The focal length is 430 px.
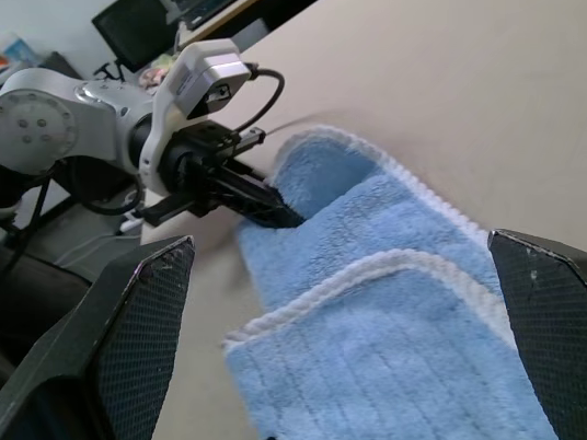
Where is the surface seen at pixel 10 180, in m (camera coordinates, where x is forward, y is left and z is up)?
(0.339, 0.221, 0.031)

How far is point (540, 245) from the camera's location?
0.080m

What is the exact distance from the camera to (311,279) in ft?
0.763

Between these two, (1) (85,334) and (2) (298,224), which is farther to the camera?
(2) (298,224)

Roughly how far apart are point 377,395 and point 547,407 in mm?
100

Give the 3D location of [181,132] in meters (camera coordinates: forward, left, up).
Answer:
(0.299, 0.077, 0.060)

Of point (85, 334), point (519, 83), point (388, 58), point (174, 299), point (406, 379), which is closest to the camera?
point (85, 334)

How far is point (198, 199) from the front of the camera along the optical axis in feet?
0.988

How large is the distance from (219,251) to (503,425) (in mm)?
223

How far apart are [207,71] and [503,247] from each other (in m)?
0.214

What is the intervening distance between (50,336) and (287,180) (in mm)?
242

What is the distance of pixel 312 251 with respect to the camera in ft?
0.807

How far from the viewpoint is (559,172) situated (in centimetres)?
20.5

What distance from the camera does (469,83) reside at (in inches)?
11.48

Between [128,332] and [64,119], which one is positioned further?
[64,119]

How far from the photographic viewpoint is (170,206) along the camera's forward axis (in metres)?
0.293

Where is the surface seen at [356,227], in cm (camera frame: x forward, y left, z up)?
(23.8, -3.5, -0.4)

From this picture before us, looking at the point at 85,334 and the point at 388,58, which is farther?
the point at 388,58

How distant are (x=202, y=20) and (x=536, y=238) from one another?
1.283 metres

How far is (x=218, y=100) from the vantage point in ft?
0.958

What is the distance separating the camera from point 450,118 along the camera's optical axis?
0.278 m

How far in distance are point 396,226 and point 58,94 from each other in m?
0.250

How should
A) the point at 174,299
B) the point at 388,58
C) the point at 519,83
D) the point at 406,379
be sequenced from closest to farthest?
the point at 174,299 → the point at 406,379 → the point at 519,83 → the point at 388,58
